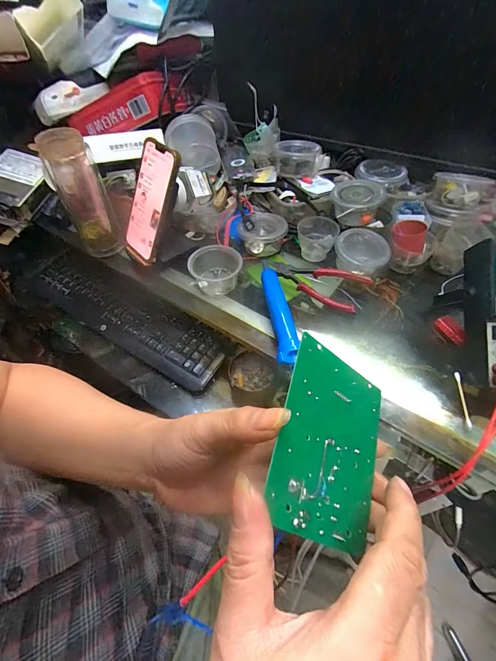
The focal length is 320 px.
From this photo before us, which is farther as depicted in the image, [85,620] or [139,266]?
[139,266]

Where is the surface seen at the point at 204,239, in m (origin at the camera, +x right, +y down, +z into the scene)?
(-0.076, -0.156, 0.552)

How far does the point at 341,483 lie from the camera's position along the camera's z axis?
0.642 ft

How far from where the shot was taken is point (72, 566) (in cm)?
26.4

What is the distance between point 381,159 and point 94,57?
1.583 ft

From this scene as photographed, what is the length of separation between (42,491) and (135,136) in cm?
50.4

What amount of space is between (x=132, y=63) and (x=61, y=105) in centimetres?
14.1

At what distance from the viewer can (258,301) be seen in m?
0.549

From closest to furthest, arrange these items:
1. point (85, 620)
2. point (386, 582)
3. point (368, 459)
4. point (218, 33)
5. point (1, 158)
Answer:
point (386, 582) → point (368, 459) → point (85, 620) → point (218, 33) → point (1, 158)

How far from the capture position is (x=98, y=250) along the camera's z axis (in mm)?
532

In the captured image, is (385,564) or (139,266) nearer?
(385,564)

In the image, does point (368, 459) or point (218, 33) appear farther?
point (218, 33)

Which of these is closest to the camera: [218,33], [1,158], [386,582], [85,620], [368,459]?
[386,582]

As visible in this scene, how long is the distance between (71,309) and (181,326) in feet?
0.791

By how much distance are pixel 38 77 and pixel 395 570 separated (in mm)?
795

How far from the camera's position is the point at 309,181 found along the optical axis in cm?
54.0

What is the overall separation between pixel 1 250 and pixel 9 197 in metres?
0.120

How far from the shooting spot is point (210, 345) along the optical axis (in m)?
0.543

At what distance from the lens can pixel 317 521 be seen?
6.96 inches

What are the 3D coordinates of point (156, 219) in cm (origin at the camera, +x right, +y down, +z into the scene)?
(-13.1, -15.9, 45.9)

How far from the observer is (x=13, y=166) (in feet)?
1.892

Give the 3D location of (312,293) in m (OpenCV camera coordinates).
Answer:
(0.093, -0.054, 0.463)

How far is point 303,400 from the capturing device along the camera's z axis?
0.193 m
